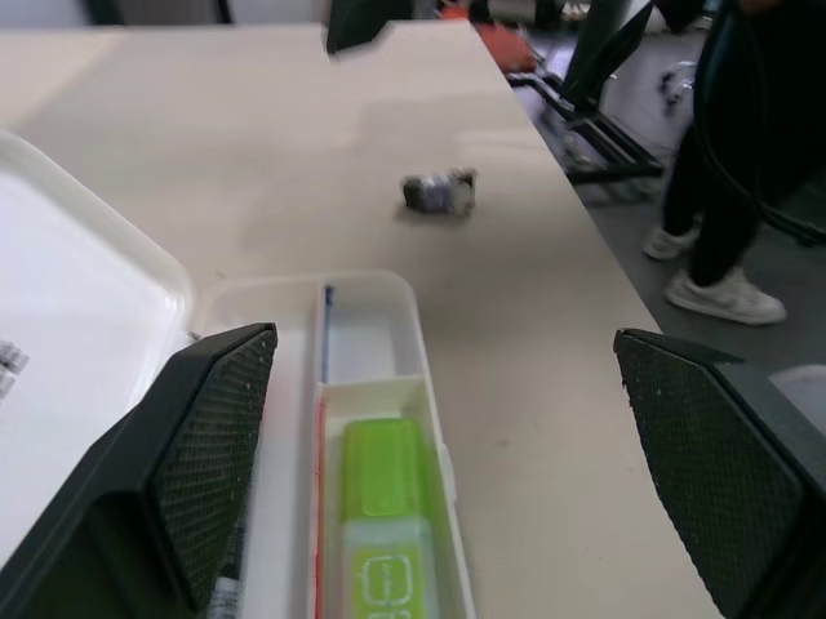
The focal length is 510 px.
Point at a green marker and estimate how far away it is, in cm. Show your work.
Position in the image: (389, 570)
Edges: (342, 519), (429, 518)
Apparent size = √((429 - 342)² + (519 - 518)²) = 87 px
Physical size ≈ 2.5 cm
Distance = focal length · physical size / apparent size = 510 · 2.5 / 87 = 14.7 cm
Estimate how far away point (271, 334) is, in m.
0.103
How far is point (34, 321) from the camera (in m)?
0.149
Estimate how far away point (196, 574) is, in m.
0.066
